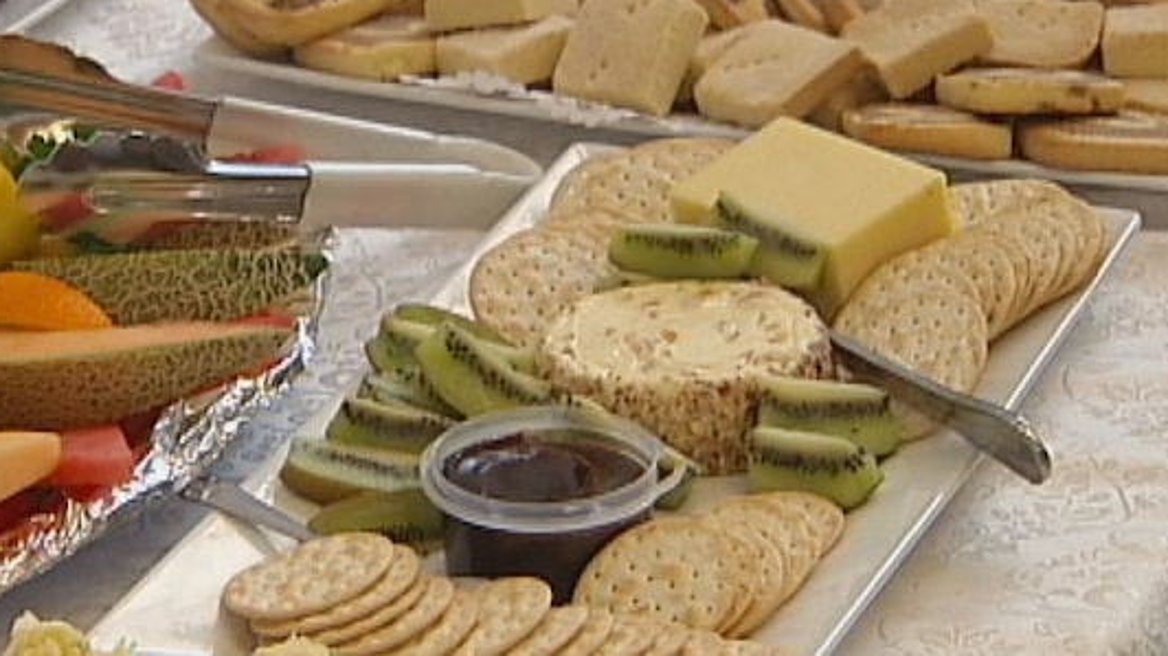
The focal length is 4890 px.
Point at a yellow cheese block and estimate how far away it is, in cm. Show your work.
Pixel: (824, 200)
Edge pixels: (686, 178), (951, 227)
Span in pixels = √((951 − 686)² + (227 − 178)²) = 269 px
Physical span ≈ 10.3 cm
Distance from the camera = focal length × physical span / span in pixels = 4890 × 10.3 / 269 = 187.2 cm
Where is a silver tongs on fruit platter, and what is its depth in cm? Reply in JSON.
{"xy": [207, 145], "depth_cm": 198.9}
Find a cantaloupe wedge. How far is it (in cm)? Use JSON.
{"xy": [99, 369], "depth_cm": 179.6}
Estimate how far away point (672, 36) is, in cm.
208.5
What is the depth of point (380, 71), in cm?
213.1
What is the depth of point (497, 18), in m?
2.141
